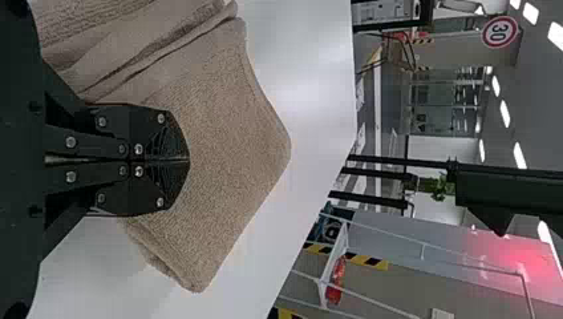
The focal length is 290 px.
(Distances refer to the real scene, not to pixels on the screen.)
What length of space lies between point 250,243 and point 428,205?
398.40 inches

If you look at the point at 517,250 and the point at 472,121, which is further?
the point at 472,121

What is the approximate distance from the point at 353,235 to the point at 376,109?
338.5cm

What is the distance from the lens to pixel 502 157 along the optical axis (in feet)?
22.250

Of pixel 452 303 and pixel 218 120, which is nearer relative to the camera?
pixel 218 120

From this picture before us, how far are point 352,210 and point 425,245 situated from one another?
0.788 m

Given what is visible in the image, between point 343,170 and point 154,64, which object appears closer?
point 154,64

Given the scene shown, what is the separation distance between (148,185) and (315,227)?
2.565m

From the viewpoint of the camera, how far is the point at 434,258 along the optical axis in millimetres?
2131

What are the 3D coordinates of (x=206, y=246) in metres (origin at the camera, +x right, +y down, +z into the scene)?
(-0.063, 0.070, 0.229)

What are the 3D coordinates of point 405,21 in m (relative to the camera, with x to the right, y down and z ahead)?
(0.582, -0.662, 1.391)

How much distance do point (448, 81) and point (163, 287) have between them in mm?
10265

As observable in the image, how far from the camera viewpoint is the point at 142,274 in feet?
0.744

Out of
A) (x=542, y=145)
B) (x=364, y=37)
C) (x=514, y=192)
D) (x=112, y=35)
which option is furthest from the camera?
(x=542, y=145)

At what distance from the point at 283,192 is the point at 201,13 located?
27.8 cm

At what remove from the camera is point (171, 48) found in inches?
7.90

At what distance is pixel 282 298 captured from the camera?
2.079 meters

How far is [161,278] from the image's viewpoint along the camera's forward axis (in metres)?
0.244

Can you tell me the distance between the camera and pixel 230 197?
0.819 ft

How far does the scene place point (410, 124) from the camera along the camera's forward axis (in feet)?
32.840

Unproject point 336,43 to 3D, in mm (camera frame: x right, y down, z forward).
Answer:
(105, -237, 593)

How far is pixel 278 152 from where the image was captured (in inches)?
11.48

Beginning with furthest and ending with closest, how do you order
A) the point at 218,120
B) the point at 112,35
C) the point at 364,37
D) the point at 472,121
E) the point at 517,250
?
the point at 472,121 → the point at 364,37 → the point at 517,250 → the point at 218,120 → the point at 112,35
